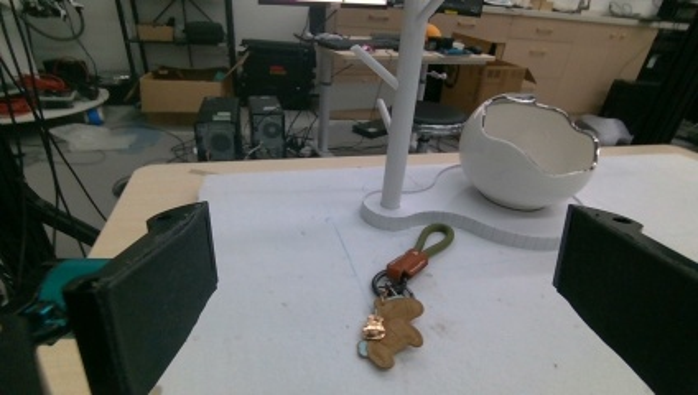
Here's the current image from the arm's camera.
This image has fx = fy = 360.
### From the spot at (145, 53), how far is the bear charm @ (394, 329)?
about 3.16 metres

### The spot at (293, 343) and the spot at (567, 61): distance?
about 3.22 metres

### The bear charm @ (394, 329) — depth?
about 0.24 metres

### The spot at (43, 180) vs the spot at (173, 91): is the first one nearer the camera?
yes

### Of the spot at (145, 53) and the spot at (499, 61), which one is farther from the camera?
the spot at (145, 53)

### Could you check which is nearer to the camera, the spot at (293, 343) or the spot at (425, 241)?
the spot at (293, 343)

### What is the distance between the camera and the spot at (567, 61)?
about 2.72 metres

